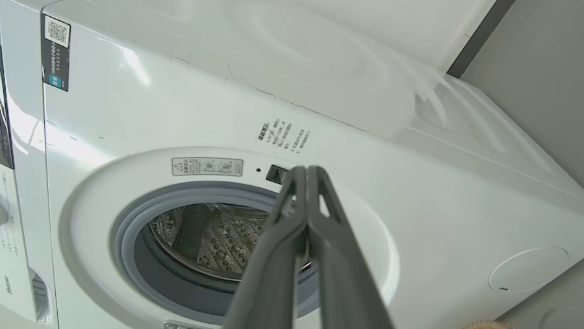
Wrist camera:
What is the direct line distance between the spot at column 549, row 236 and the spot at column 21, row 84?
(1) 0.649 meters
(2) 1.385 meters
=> (1)
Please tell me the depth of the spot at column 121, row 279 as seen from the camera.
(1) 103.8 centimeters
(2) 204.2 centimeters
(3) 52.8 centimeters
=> (3)
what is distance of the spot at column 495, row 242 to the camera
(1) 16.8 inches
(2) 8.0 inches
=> (1)
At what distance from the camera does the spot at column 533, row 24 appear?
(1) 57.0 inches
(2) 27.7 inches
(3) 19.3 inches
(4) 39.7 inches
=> (2)
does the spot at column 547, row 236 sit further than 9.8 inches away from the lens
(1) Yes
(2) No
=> (1)
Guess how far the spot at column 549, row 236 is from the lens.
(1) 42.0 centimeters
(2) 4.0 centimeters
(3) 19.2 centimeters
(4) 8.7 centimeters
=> (1)
